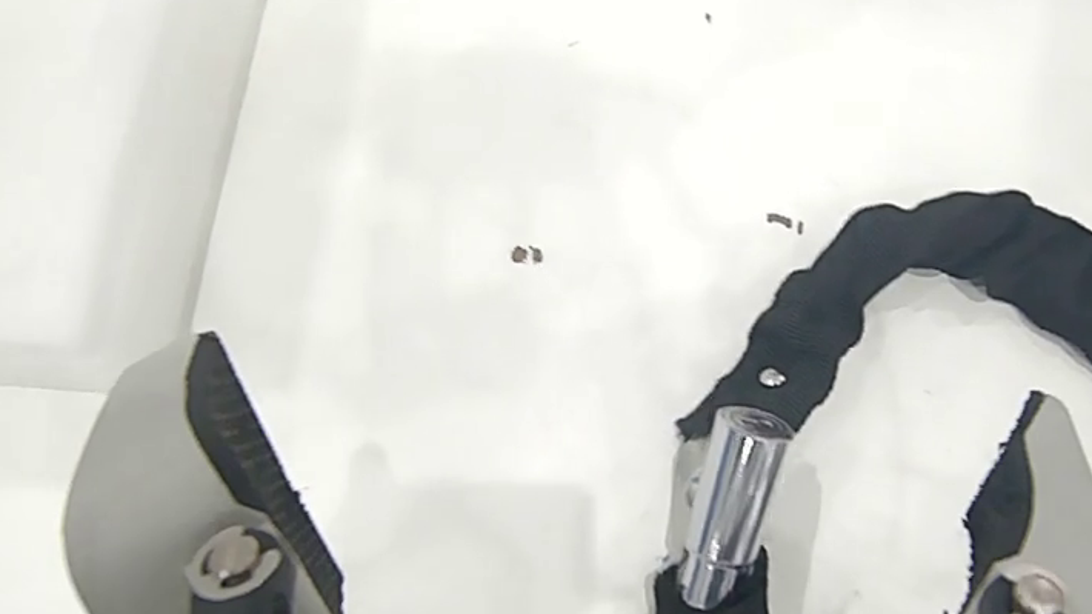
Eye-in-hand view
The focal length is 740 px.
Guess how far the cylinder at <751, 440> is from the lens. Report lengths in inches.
Estimated at 6.7in.
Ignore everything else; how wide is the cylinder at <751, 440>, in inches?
roughly 0.7in
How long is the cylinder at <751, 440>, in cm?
Around 5.0cm long.
